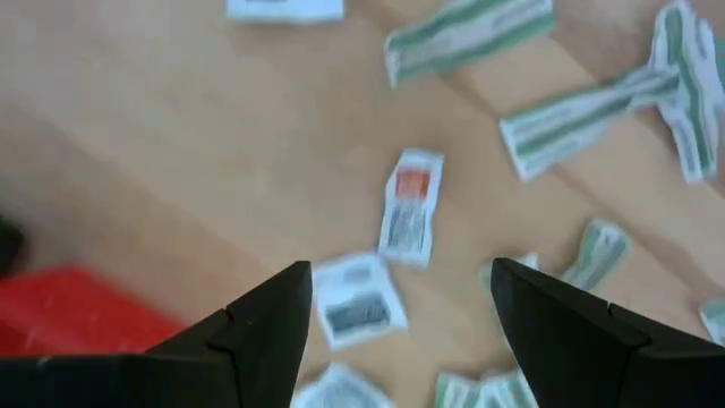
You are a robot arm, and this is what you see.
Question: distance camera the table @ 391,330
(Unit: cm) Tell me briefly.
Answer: Looking through the camera, the table @ 391,330 is about 22.5 cm away.

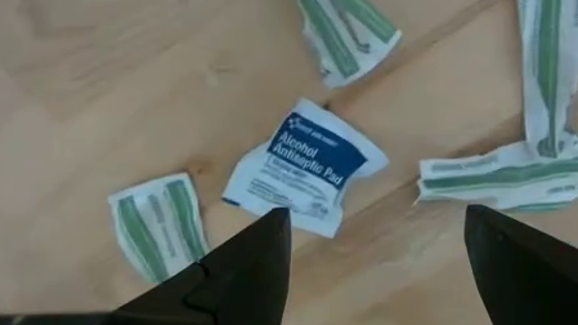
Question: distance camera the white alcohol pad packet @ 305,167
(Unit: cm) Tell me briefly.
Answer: Looking through the camera, the white alcohol pad packet @ 305,167 is about 16.2 cm away.

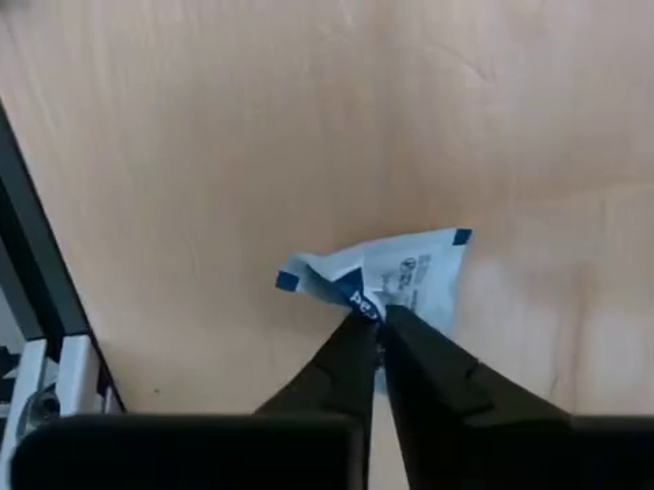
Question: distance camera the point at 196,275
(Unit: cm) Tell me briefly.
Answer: Looking through the camera, the point at 196,275 is about 8.8 cm away.

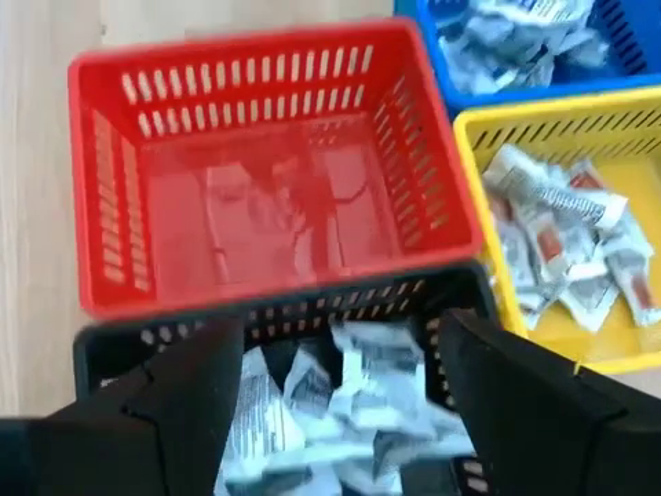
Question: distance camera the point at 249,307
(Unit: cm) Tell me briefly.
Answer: Looking through the camera, the point at 249,307 is about 16.2 cm away.

